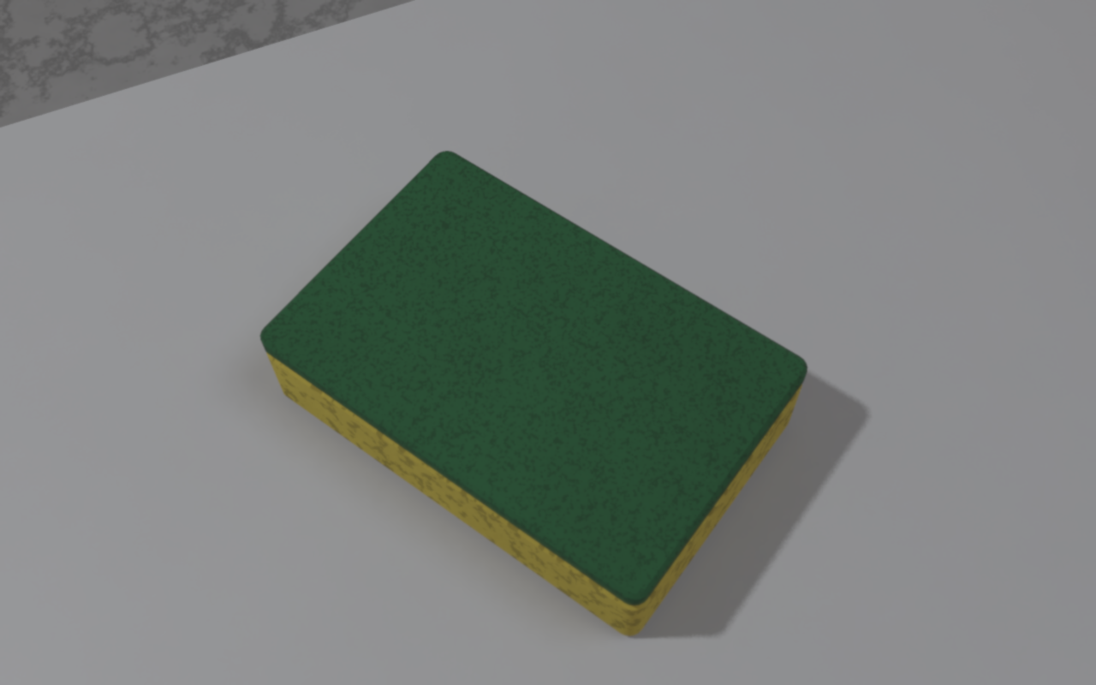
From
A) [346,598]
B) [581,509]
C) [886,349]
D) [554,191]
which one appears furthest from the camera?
[554,191]

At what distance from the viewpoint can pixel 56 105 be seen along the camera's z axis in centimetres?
125.3

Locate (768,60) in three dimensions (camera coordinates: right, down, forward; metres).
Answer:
(0.067, -0.086, 0.368)

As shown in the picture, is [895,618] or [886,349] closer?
[895,618]

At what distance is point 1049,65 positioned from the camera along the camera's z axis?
0.365 m

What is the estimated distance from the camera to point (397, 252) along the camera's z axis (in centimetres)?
29.8

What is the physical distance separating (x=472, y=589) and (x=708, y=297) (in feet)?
0.334

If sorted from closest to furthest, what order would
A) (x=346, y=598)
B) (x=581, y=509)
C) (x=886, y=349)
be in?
(x=581, y=509) < (x=346, y=598) < (x=886, y=349)

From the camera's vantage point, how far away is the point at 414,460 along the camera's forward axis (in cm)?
27.8

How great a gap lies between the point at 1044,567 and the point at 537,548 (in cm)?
12.1

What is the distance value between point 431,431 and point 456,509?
24 millimetres

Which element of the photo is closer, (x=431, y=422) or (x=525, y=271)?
(x=431, y=422)

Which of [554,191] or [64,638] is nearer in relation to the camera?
[64,638]

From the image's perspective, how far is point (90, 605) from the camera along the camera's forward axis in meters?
0.283

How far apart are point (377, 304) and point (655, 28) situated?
0.143 meters

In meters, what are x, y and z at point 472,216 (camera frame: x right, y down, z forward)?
(-0.019, -0.032, 0.303)

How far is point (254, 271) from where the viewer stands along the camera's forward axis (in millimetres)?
331

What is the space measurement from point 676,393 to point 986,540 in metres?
0.085

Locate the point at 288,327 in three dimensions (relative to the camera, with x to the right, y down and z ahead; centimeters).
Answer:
(-6.2, -0.4, 28.7)

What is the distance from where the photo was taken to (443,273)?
29.5 centimetres

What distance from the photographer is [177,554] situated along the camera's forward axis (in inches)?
11.39

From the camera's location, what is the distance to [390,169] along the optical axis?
34.8cm

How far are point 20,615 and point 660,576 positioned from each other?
0.151m
